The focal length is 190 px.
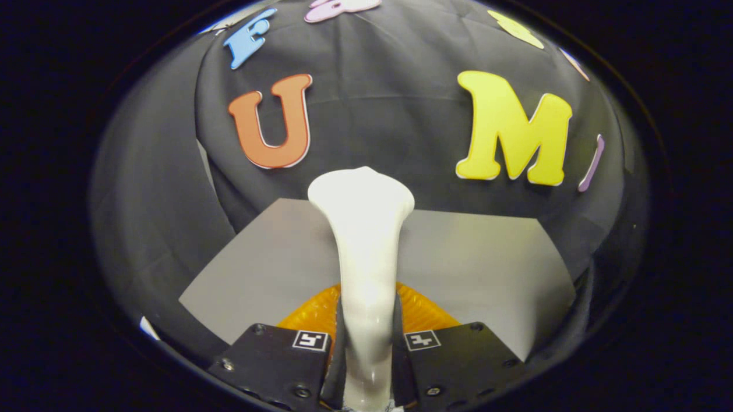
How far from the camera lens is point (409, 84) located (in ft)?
0.958

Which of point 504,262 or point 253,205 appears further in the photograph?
point 253,205

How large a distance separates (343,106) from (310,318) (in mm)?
402

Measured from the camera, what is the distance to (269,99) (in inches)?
13.38

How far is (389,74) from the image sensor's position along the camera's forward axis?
283mm

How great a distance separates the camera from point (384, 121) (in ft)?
1.145

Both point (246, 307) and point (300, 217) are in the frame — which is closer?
point (246, 307)

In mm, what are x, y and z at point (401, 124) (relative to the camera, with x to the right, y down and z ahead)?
(71, -192, 348)

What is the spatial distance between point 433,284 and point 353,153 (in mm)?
340

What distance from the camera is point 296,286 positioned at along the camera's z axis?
154 millimetres

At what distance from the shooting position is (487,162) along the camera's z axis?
35.0 centimetres

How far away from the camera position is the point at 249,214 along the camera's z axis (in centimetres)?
55.8

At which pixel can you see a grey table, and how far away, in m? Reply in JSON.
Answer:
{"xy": [470, 259], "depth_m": 0.172}

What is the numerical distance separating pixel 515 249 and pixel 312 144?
444 mm

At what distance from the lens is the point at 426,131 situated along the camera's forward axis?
13.68 inches

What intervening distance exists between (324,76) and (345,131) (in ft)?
0.527

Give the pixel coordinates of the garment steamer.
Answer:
(363, 259)

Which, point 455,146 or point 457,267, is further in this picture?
point 455,146

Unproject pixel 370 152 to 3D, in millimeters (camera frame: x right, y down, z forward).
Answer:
(8, -132, 392)
